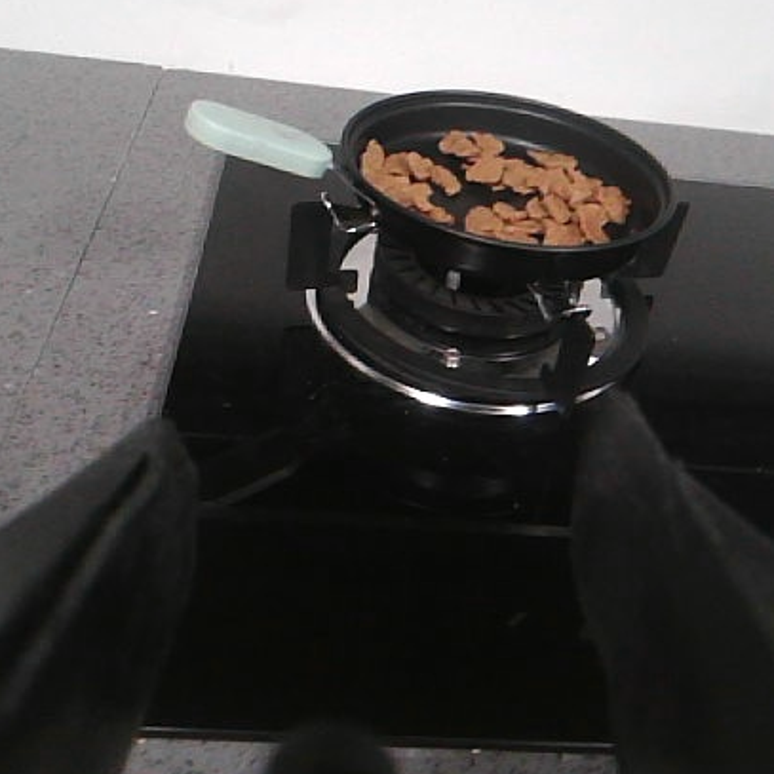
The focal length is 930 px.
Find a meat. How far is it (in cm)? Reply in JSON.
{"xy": [499, 187], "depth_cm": 47.8}
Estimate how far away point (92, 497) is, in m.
0.093
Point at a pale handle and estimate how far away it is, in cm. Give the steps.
Position in the image: (257, 139)
Opposite edges: (185, 116), (329, 164)
Size in pixels = √((329 − 185)² + (164 − 116)²) = 152 px
Physical size ≈ 6.2 cm
Depth = focal length × physical size / size in pixels = 930 × 6.2 / 152 = 37.9 cm
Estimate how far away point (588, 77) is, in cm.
72.2
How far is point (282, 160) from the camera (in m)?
0.387
